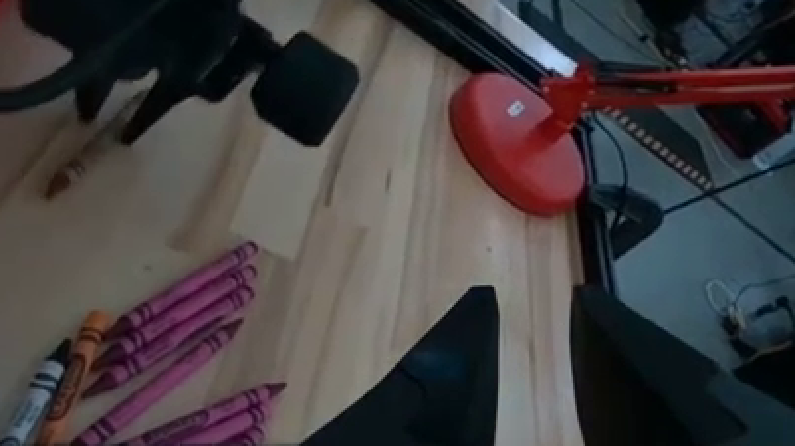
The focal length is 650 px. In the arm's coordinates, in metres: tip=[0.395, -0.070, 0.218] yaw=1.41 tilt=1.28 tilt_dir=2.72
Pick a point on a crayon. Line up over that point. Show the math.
Crayon: at (80, 161)
Going straight down, the gripper lands: below the picture
Gap right in the picture ≈ -0.083 m
Gap up in the picture ≈ 0.176 m
Picture right, in the arm's axes = (cos(yaw), sin(yaw)) = (cos(1.41), sin(1.41)) = (0.160, 0.987)
Picture up, in the arm's axes = (-sin(yaw), cos(yaw)) = (-0.987, 0.160)
Move = gap right * picture right + gap up * picture up = -0.083 * (0.160, 0.987) + 0.176 * (-0.987, 0.160) = (-0.187, -0.054) m
New position = tip + move = (0.395, -0.070) + (-0.187, -0.054) = (0.208, -0.124) m
Length of the move = sqrt((-0.187)^2 + (-0.054)^2) = 0.195 m
Lined up before moving (within 0.02 m)? 0.195 >= 0.02, so no
